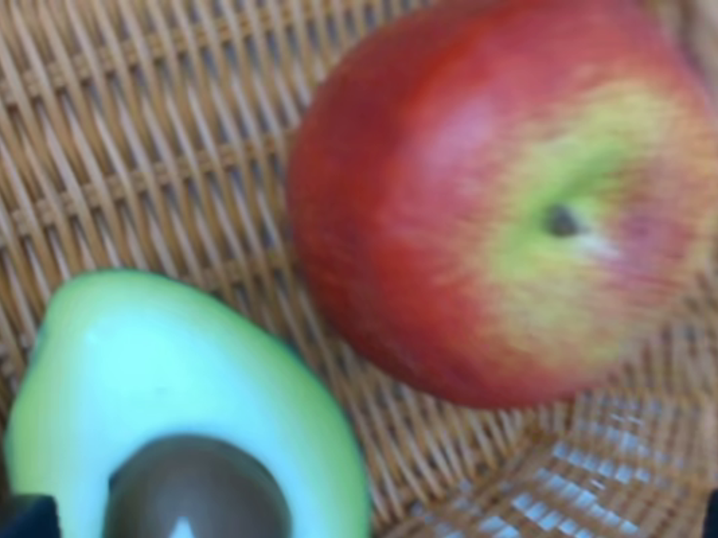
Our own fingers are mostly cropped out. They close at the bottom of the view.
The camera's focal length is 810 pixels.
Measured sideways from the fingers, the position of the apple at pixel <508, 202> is 0.019 m to the right.
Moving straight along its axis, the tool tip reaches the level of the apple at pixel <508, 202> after 0.026 m.
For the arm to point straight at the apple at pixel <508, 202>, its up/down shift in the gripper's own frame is 0.044 m up.
